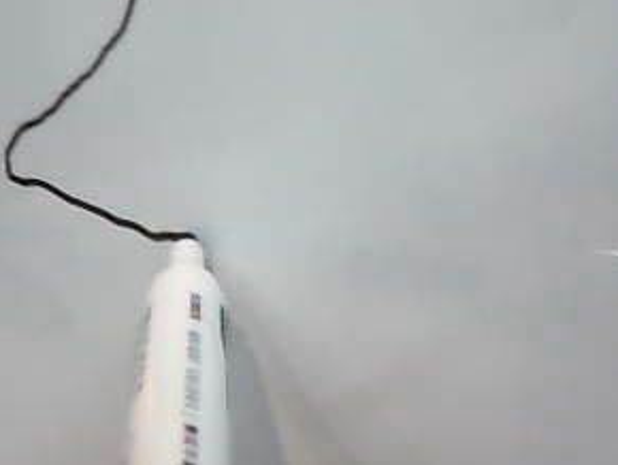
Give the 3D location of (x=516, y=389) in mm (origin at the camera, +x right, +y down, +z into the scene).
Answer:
(33, 25, 158)

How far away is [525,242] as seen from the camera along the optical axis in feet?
0.50

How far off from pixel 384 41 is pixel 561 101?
3.2 cm

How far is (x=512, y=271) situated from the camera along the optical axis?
154 millimetres

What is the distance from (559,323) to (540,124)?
0.03 m

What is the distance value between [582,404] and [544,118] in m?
0.04

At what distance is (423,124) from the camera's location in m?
0.16

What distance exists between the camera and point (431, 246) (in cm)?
16.2

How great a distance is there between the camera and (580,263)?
0.15m

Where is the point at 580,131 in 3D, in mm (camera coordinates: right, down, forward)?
(39, -15, 143)

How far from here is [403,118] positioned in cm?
16.1

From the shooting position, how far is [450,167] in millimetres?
157

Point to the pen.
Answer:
(180,453)

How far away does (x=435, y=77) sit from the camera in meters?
0.16
